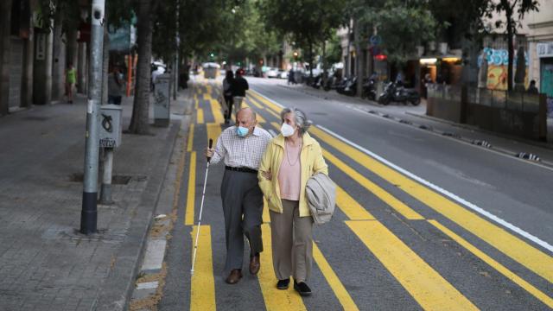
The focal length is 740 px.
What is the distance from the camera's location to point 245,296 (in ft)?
22.0

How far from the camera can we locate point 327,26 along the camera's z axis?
2313 inches

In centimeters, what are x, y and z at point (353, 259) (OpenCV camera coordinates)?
(84, 113, 803)

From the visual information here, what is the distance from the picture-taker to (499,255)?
8.41 metres

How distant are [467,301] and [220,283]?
2.28 meters

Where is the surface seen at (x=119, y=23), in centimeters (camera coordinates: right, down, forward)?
(-367, -308, 1738)

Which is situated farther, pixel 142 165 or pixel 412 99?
pixel 412 99

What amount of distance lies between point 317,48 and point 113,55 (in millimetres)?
39614

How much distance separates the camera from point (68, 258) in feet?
23.5

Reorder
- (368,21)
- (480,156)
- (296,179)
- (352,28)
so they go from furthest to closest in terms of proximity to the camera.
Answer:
(352,28) → (368,21) → (480,156) → (296,179)

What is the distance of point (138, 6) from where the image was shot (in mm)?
19266

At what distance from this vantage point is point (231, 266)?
23.1ft

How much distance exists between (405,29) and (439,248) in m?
34.0

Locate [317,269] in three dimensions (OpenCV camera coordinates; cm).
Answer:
(42, 118, 762)

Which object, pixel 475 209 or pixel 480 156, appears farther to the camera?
pixel 480 156

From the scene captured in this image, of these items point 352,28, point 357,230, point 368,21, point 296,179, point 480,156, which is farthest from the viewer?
point 352,28

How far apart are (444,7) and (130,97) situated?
64.4 feet

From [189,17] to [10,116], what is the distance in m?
6.57

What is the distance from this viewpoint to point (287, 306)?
6.43 metres

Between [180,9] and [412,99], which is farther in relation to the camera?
[412,99]

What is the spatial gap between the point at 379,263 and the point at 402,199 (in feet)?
12.9

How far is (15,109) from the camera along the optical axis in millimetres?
26125

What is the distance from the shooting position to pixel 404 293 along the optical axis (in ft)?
22.5
